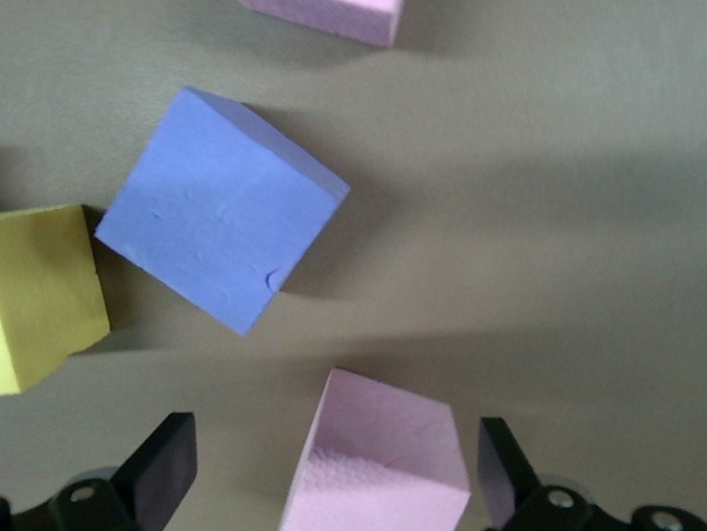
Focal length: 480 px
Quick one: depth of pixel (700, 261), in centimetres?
20.5 centimetres
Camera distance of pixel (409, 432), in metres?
0.196 metres
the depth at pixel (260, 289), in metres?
0.162 metres
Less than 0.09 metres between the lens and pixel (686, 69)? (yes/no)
no
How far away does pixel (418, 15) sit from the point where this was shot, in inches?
7.5 inches
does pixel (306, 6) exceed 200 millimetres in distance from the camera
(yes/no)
no
